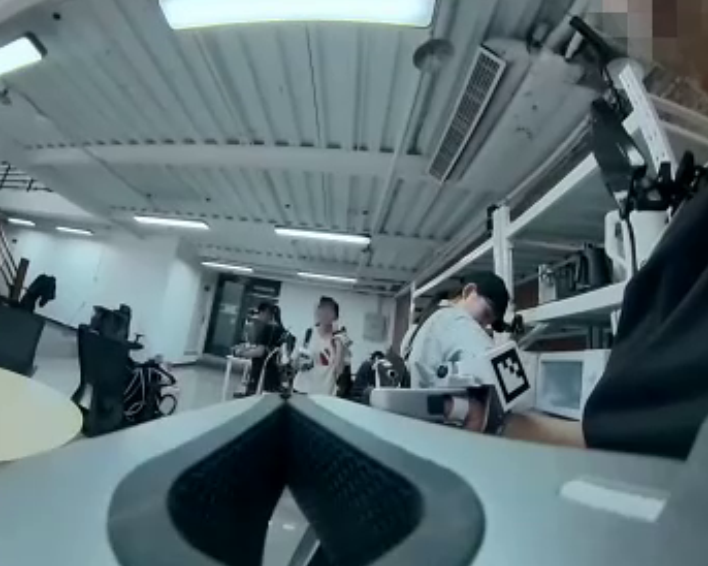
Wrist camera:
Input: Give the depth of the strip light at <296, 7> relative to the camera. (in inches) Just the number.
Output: 38
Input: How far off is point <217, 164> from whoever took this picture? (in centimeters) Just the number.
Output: 260
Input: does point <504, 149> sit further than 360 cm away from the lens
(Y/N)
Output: N.
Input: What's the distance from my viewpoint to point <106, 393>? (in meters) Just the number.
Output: 1.55
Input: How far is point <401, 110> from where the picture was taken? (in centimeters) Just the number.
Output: 207
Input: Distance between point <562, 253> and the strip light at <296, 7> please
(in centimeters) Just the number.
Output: 188
